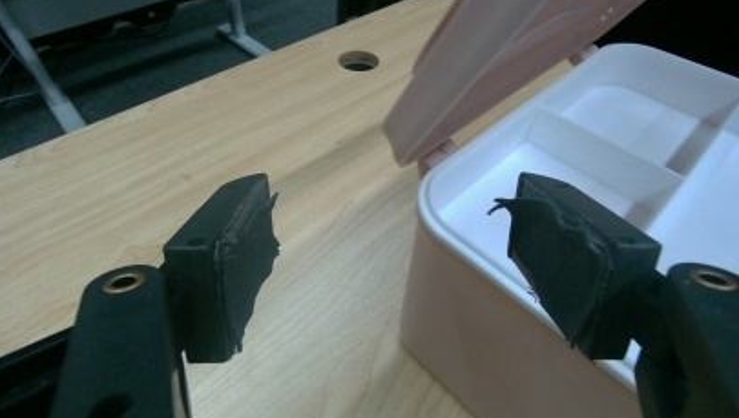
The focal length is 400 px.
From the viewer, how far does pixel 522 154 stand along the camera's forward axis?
217 millimetres

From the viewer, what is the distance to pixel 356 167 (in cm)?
36.2

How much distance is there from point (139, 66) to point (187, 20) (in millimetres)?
422

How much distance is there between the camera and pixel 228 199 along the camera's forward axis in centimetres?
9.0

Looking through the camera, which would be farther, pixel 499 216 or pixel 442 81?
pixel 499 216

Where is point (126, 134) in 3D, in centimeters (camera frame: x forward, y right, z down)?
(37.9, -23.5, -7.2)

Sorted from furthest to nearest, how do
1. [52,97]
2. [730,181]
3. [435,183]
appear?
[52,97] → [730,181] → [435,183]

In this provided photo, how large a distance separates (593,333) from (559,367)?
0.259 feet

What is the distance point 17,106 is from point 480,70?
1902 mm

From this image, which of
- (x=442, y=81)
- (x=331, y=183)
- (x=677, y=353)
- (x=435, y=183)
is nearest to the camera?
(x=677, y=353)

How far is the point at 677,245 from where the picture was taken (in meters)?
0.19

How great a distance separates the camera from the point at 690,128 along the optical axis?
24.1 cm

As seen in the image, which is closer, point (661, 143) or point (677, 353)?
point (677, 353)

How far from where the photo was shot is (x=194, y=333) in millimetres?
77

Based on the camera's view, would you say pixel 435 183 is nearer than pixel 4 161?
Yes

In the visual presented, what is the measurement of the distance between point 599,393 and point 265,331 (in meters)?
0.19

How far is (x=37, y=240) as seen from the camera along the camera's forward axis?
29.5 centimetres

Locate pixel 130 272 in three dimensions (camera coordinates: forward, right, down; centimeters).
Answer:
(7.0, -4.3, 1.1)

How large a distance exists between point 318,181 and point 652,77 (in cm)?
25.3

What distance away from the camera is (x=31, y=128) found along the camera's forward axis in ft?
4.48

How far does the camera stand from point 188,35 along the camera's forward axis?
1823 millimetres

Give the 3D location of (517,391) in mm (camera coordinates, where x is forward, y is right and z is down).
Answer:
(176, 66, 82)

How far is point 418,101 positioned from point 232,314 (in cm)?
9.0
